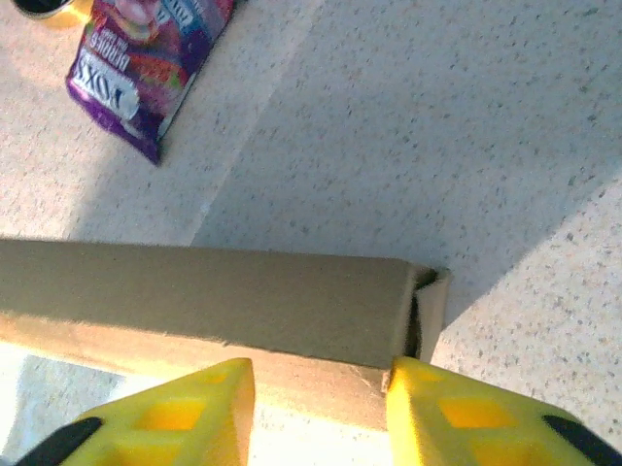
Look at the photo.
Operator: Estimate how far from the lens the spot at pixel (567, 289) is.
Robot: About 211 mm
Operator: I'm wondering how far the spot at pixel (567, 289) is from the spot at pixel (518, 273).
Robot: About 26 mm
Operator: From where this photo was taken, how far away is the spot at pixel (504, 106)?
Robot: About 228 mm
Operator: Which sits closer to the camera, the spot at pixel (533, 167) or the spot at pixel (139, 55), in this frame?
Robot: The spot at pixel (533, 167)
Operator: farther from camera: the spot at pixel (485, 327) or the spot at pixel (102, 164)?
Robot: The spot at pixel (102, 164)
